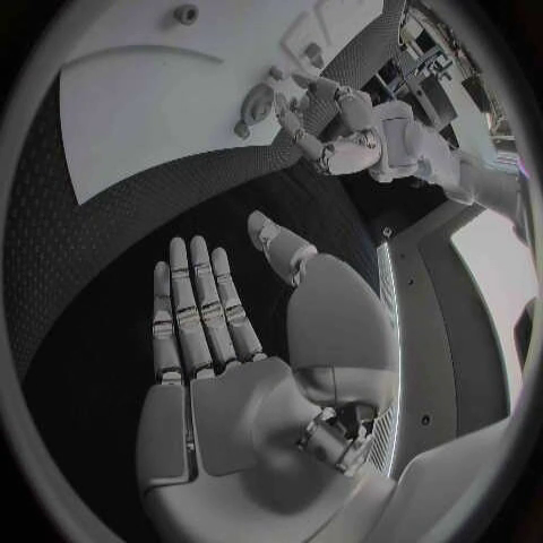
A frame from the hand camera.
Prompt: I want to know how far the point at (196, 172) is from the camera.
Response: about 0.220 metres

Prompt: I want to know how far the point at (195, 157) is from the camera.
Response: about 0.191 metres

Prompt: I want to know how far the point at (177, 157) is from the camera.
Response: about 0.159 metres

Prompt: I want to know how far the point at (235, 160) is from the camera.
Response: about 0.295 metres

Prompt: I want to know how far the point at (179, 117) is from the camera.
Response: about 0.115 metres

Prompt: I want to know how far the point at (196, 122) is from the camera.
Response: about 0.141 metres

